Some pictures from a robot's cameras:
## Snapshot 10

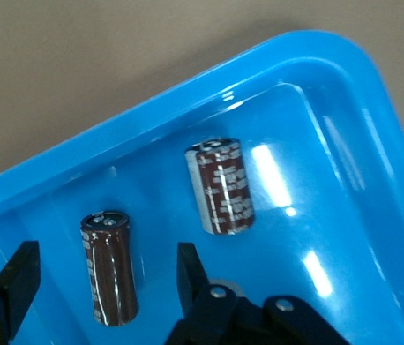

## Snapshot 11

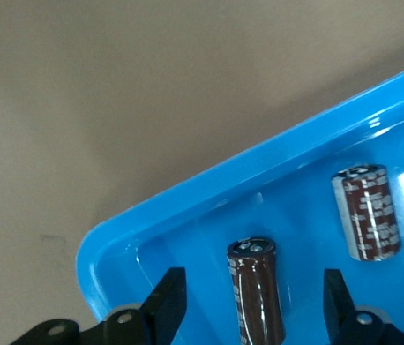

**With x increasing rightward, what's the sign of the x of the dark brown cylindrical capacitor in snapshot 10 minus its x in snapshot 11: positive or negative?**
negative

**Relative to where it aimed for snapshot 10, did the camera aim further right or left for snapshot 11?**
left

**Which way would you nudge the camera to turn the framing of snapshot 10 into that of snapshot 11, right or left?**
left

